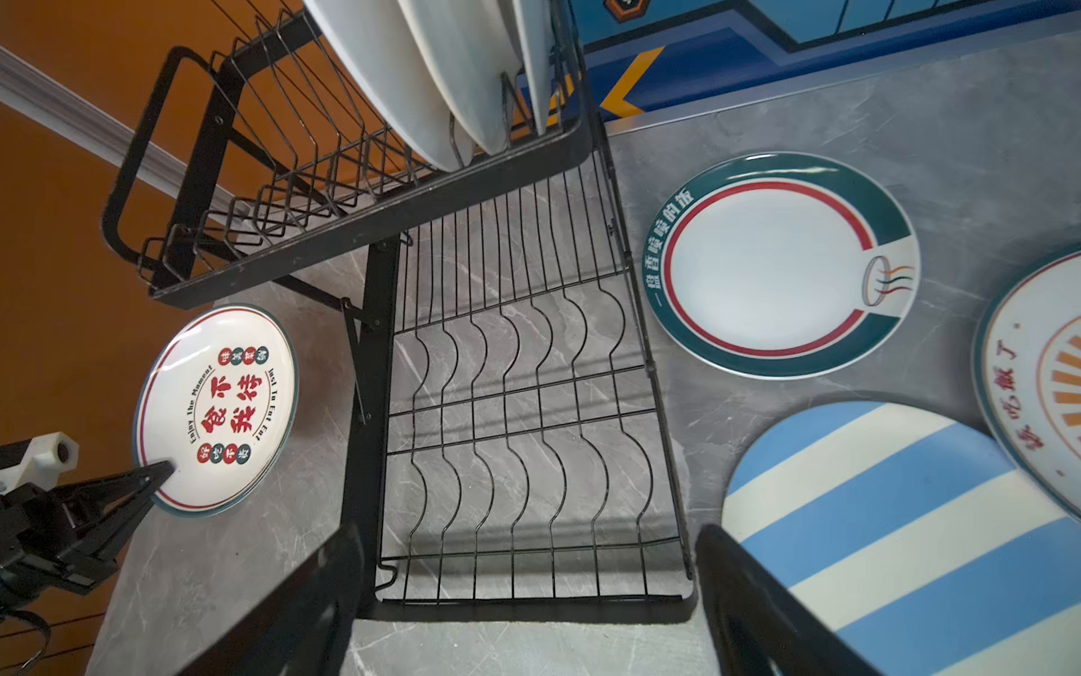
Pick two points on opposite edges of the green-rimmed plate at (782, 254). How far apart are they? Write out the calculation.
True size ≈ 19.7 cm
Edge pixels: (780, 152), (780, 379)
Size in pixels = 379 − 152 = 227 px
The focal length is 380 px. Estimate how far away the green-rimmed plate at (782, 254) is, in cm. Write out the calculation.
Depth = focal length × true size ÷ size in pixels = 380 × 19.7 ÷ 227 = 33.0 cm
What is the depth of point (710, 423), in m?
0.317
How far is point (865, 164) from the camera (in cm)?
33.8
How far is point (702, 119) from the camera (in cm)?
41.4
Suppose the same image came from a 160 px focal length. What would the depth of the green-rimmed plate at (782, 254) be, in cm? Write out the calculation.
Depth = focal length × true size ÷ size in pixels = 160 × 19.7 ÷ 227 = 13.9 cm
